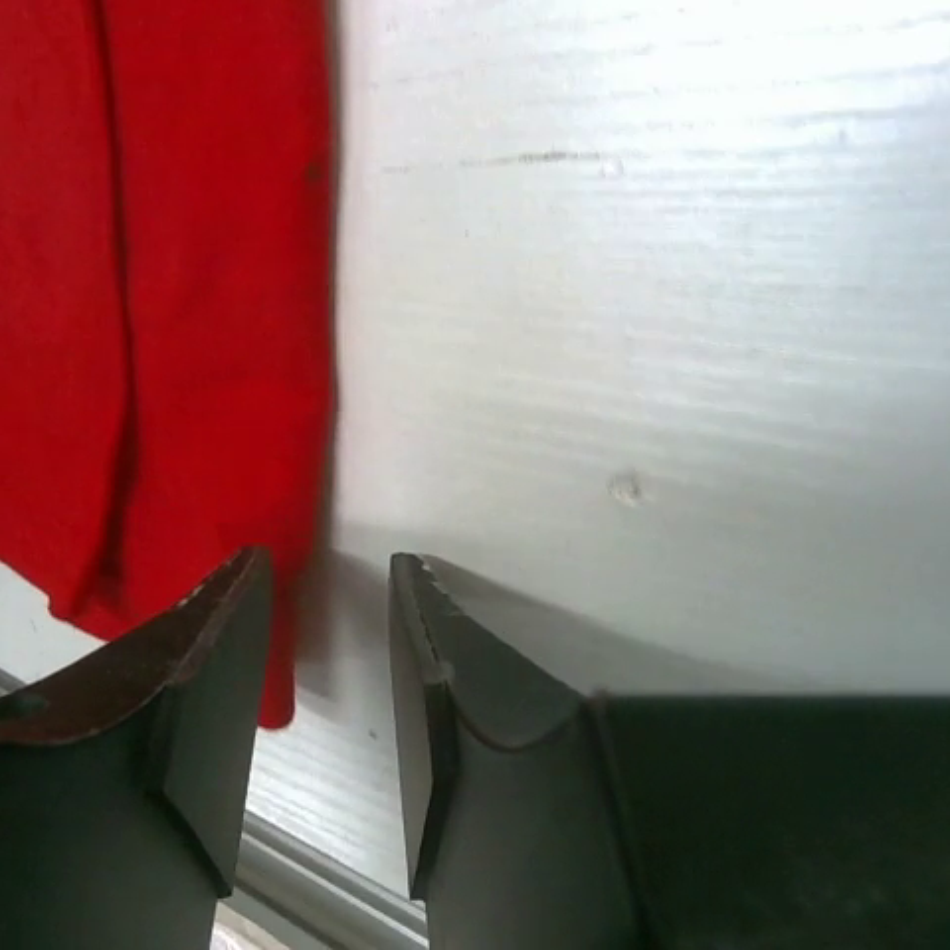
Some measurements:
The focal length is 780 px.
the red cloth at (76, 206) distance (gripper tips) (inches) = 4
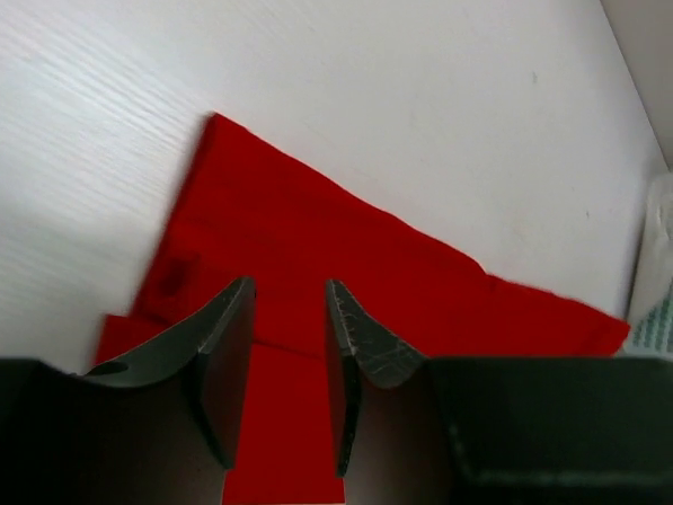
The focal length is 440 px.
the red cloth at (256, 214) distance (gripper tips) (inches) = 4
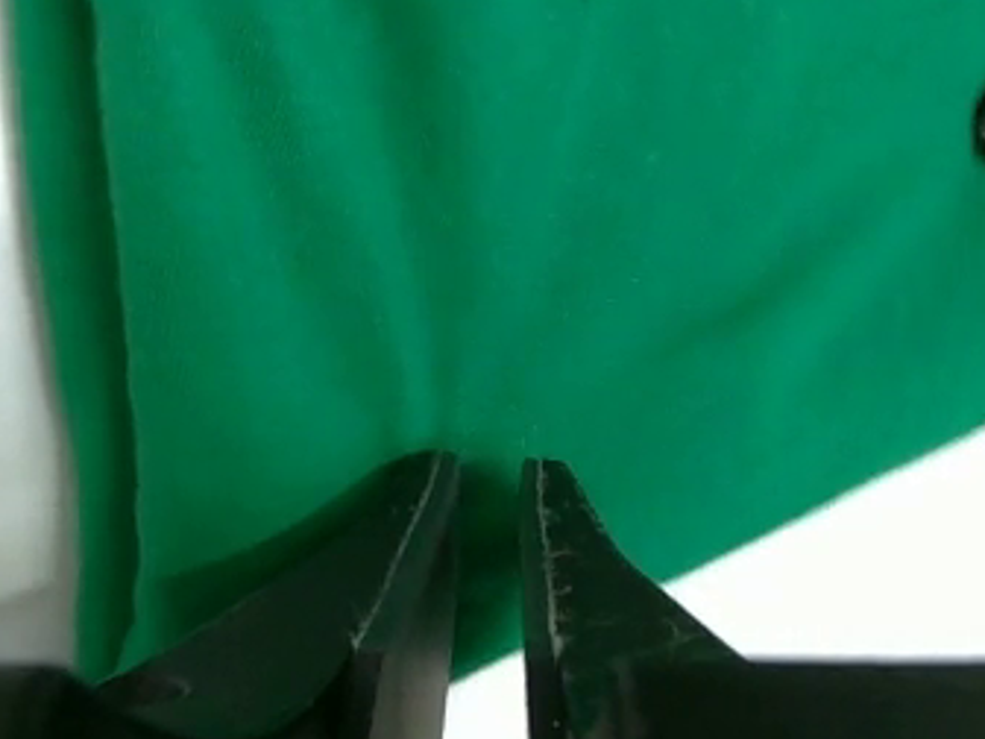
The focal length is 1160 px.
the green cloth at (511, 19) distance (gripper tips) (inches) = 2
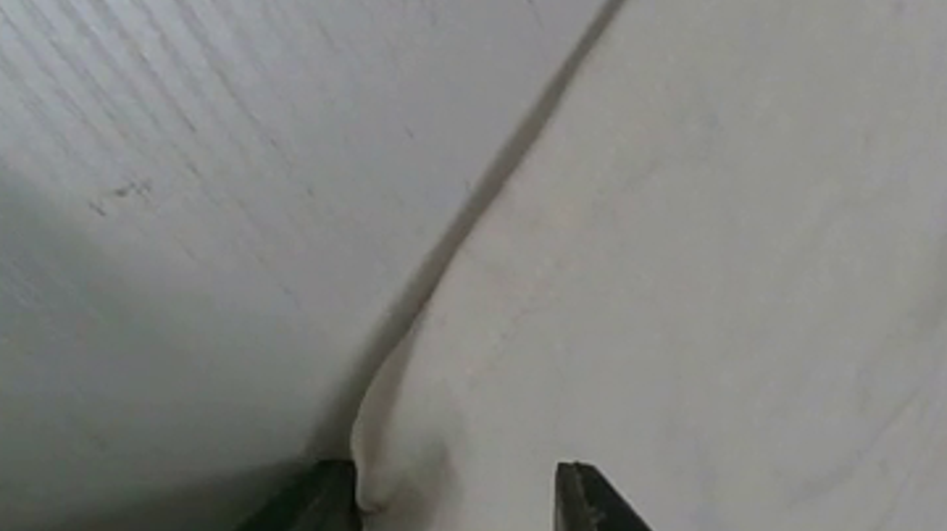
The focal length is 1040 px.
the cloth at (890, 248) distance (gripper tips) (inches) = 6
